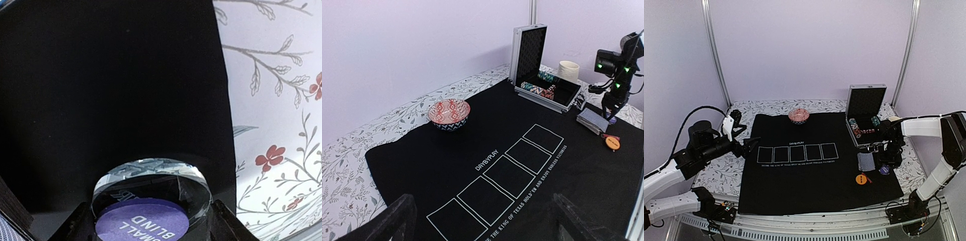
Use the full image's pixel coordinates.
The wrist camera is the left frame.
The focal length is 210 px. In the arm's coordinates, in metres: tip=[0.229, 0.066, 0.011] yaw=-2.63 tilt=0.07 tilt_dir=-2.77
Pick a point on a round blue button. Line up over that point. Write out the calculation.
Round blue button: at (142, 208)
Going straight down, the gripper lands at: (151, 212)
Offset right in the image: about -0.005 m
Offset up in the image: about 0.015 m
Image right, in the arm's axes = (cos(yaw), sin(yaw)) = (cos(-2.63), sin(-2.63)) = (-0.872, -0.490)
Image up, in the arm's axes = (-sin(yaw), cos(yaw)) = (0.490, -0.872)
Move = offset right * image right + offset up * image up = -0.005 * (-0.872, -0.490) + 0.015 * (0.490, -0.872) = (0.012, -0.011) m
New position = tip + move = (0.229, 0.066) + (0.012, -0.011) = (0.241, 0.055) m
Length of the move = sqrt(0.012^2 + (-0.011)^2) = 0.016 m
Already lined up (within 0.02 m)? 0.016 < 0.02, so yes
